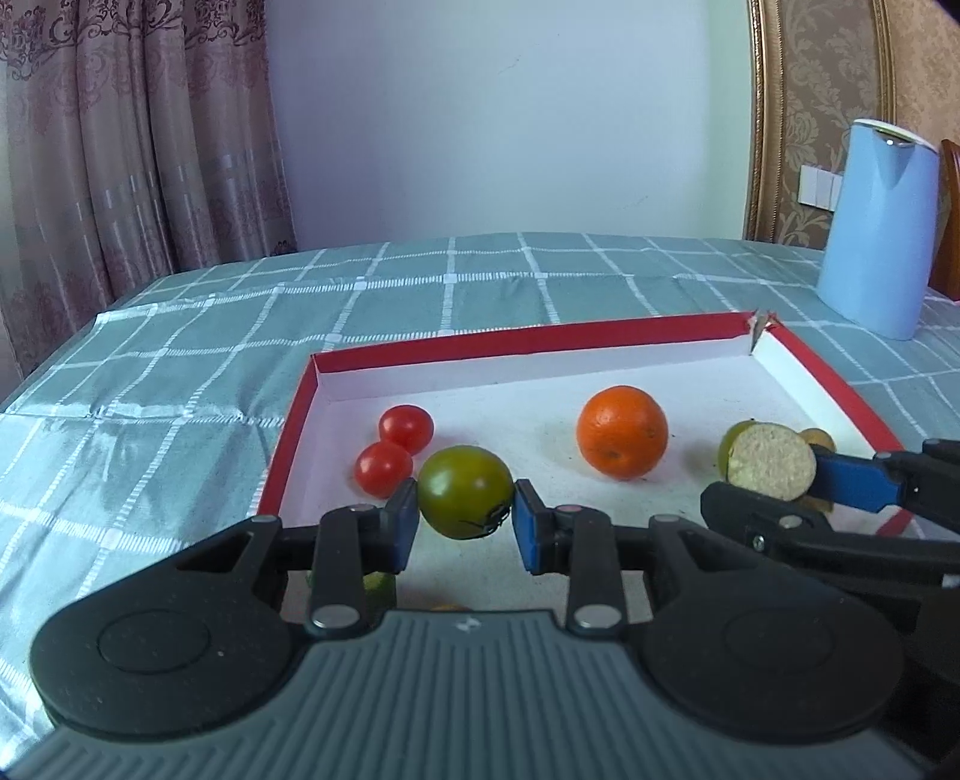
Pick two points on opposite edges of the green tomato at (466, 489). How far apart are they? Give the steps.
Actual size: about 3.1 cm
Edge pixels: (466, 445), (466, 540)
Size in the image = 540 - 445 = 95 px
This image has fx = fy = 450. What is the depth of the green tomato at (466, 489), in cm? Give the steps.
Depth = focal length * actual size / size in the image = 450 * 3.1 / 95 = 14.7 cm
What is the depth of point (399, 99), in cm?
95.0
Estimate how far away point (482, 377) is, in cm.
27.4
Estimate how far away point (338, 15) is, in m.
0.835
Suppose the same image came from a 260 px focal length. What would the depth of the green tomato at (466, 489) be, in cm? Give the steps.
Depth = focal length * actual size / size in the image = 260 * 3.1 / 95 = 8.5 cm
